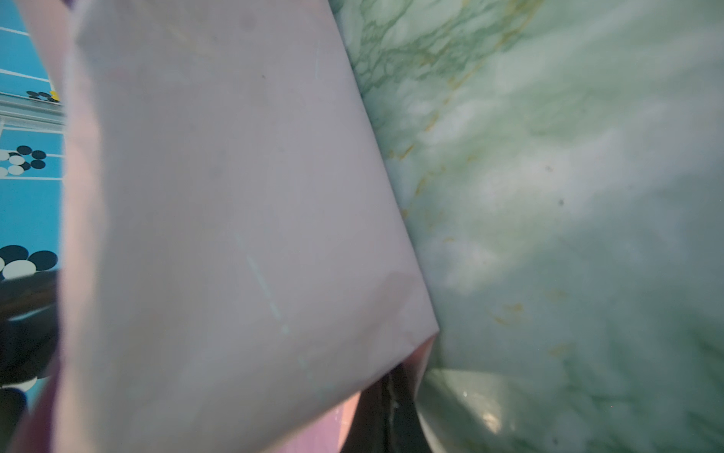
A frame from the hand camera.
In this image, the depth of the surface at x=335, y=424 is roughly 13.1 centimeters.
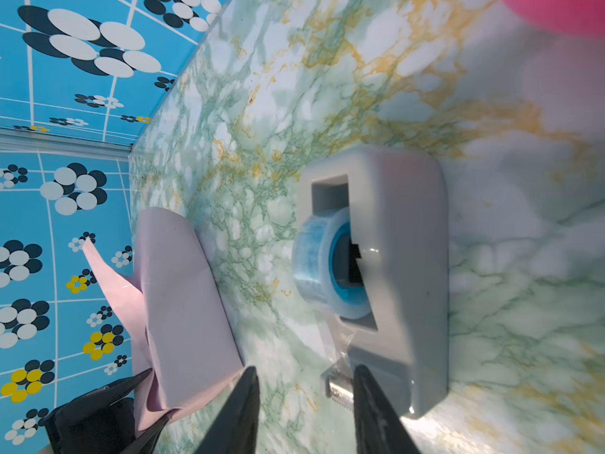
In this image, the depth of the surface at x=387, y=11 is roughly 14.8 centimeters.
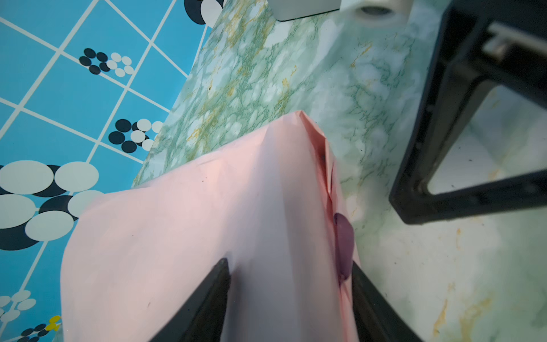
In this image, the depth of the surface at x=497, y=115 is roughly 11.4 centimeters.
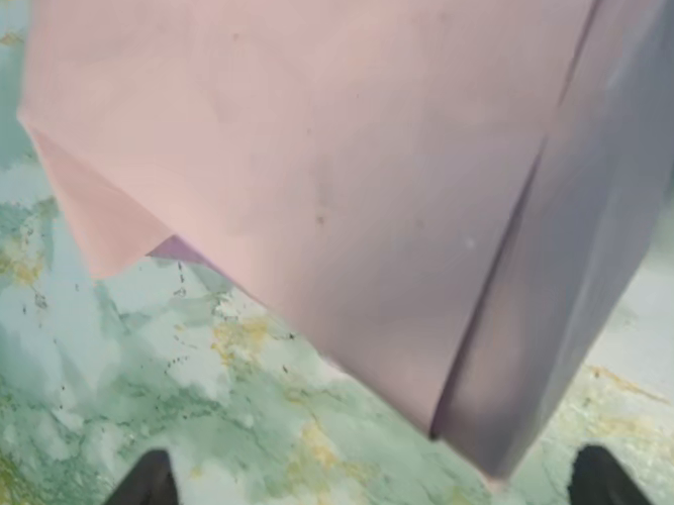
In this image, the depth of the surface at x=298, y=44 is roughly 10.5 centimeters.
